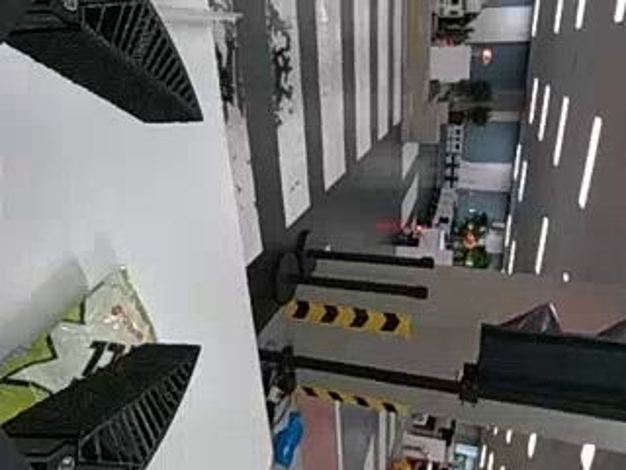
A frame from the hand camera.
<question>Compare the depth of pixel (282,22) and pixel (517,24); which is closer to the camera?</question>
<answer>pixel (282,22)</answer>
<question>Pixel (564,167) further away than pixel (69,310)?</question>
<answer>yes</answer>
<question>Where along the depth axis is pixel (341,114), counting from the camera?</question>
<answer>3.48 m</answer>
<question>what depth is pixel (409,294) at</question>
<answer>2.36 m</answer>
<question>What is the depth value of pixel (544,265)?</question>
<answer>7.70 m</answer>
